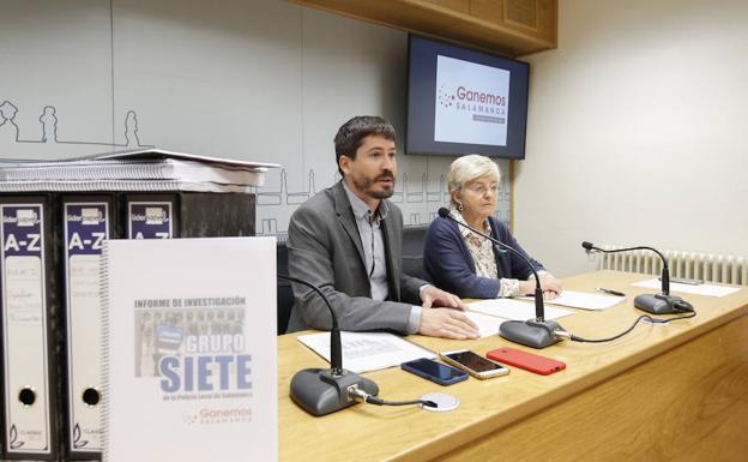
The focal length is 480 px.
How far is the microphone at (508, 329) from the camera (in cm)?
109.2
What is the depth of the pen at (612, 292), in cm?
169.0
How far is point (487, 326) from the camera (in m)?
1.293
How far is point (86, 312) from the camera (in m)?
0.536
